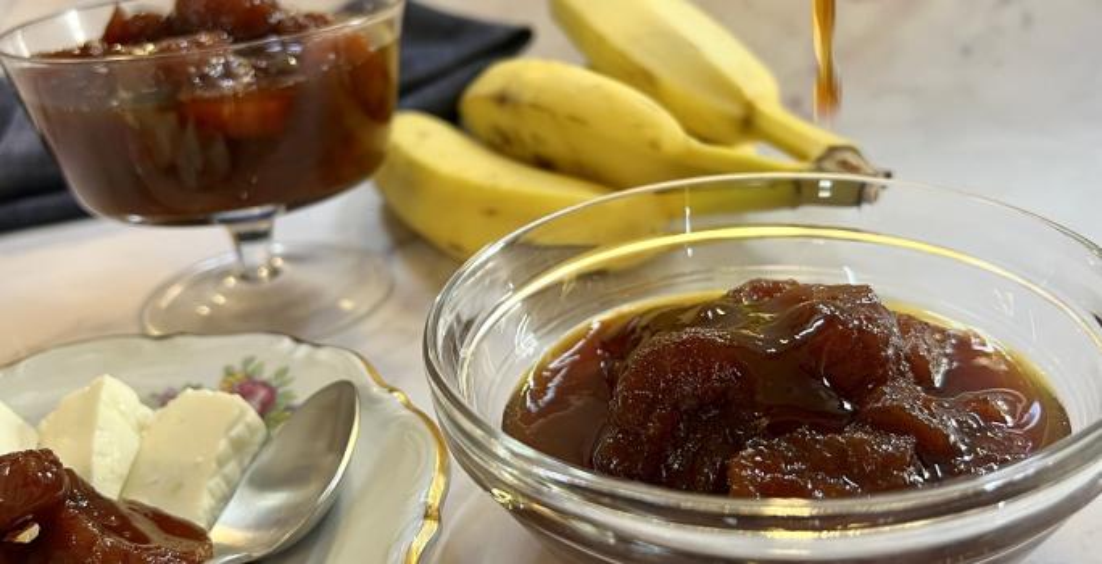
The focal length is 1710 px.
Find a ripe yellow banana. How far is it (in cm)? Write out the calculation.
Pixel: (592, 126)
Edge pixels: (466, 94), (807, 168)
Size in pixels = √((807 - 466)² + (168 - 94)²) = 349 px
Real size ≈ 11.3 cm
Distance from the camera = focal length · real size / size in pixels = 1710 · 11.3 / 349 = 55.4 cm
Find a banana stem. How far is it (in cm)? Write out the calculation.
Pixel: (793, 132)
Edge pixels: (751, 116), (853, 145)
Size in pixels = √((853 - 751)² + (145 - 116)²) = 106 px
Real size ≈ 3.4 cm
Distance from the camera = focal length · real size / size in pixels = 1710 · 3.4 / 106 = 54.8 cm
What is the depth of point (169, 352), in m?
0.489
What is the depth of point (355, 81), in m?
0.532
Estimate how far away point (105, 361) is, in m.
0.486
